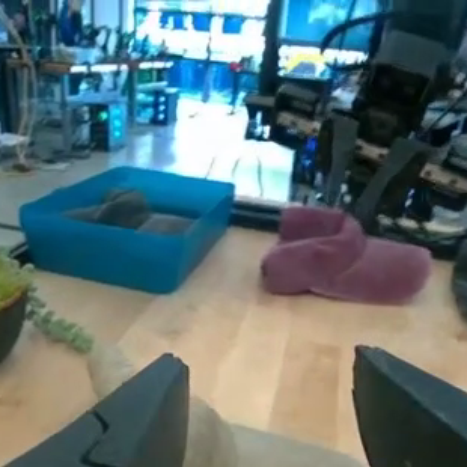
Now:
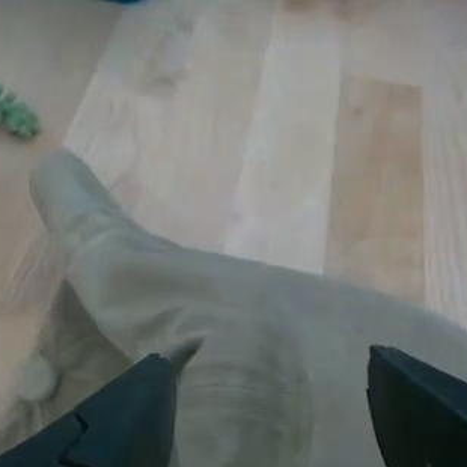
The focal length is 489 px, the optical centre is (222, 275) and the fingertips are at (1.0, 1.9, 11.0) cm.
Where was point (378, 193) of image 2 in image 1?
[307, 397]
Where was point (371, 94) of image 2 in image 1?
[307, 348]
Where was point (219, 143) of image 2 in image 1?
[205, 364]
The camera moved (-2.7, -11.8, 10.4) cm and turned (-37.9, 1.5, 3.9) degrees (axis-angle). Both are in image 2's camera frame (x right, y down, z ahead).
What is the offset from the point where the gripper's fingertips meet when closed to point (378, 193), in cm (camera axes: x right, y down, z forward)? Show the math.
In image 1: (307, 397)
Lens distortion: small
With the camera's turn undone = (307, 397) rotated by (37.9, -1.5, -3.9) degrees = (295, 52)
Shift in y = 52 − 193 = -141 px
Pixels from centre = 52 − 275 = -223 px
Depth = (focal length × move down − pixels from centre × move ahead) ÷ shift = (489 × (-11.8) − (-223) × 10.4) ÷ (-141) = (-5770.2 − (-2319.2)) ÷ (-141) = -3451 ÷ (-141) = 24.5 cm
Right of the camera = (x − centre x) × depth ÷ focal length = (378 − 222) × 24.5 ÷ 489 = 7.8 cm
Down from the camera = (y − centre y) × depth ÷ focal length = (193 − 275) × 24.5 ÷ 489 = -4.1 cm
From the fingertips = (right, down, depth) − fingertips = (7.8, -4.1, 24.5) − (1.0, 1.9, 11.0) = (6.8, -6.0, 13.5) cm
Between the fingers? no
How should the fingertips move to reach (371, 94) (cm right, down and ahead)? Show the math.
In image 1: (307, 348)
Lens distortion: small
With the camera's turn undone = (307, 348) rotated by (37.9, -1.5, -3.9) degrees = (297, -7)
Shift in y = -7 − 94 = -101 px
Pixels from centre = -7 − 275 = -282 px
Depth = (focal length × move down − pixels from centre × move ahead) ÷ shift = (489 × (-11.8) − (-282) × 10.4) ÷ (-101) = (-5770.2 − (-2932.8)) ÷ (-101) = -2837.4 ÷ (-101) = 28.1 cm
Right of the camera = (x − centre x) × depth ÷ focal length = (371 − 222) × 28.1 ÷ 489 = 8.6 cm
Down from the camera = (y − centre y) × depth ÷ focal length = (94 − 275) × 28.1 ÷ 489 = -10.4 cm
From the fingertips = (right, down, depth) − fingertips = (8.6, -10.4, 28.1) − (1.0, 1.9, 11.0) = (7.6, -12.3, 17.1) cm
Between the fingers? no
